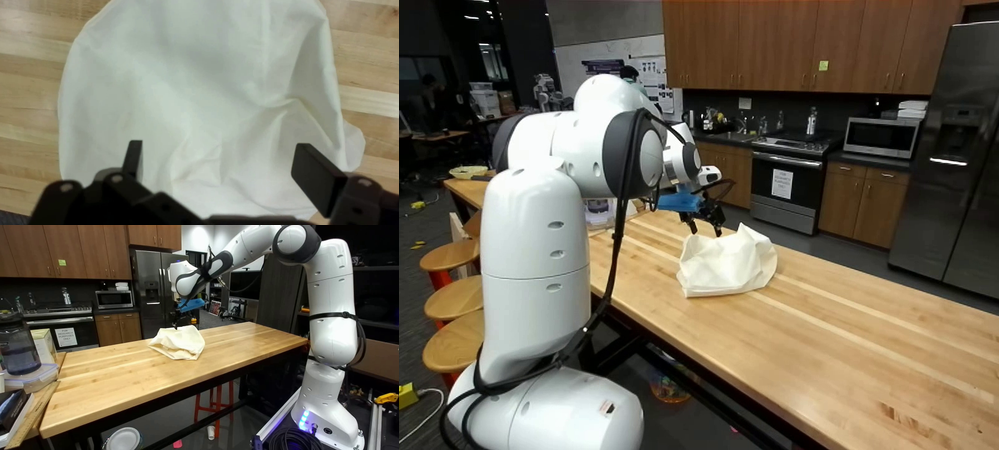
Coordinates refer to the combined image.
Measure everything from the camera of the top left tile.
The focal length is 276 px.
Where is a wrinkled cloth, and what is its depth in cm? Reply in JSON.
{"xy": [198, 80], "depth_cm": 26.7}
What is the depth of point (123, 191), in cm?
10.5
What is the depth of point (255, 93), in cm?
24.0
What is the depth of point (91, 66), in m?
0.266
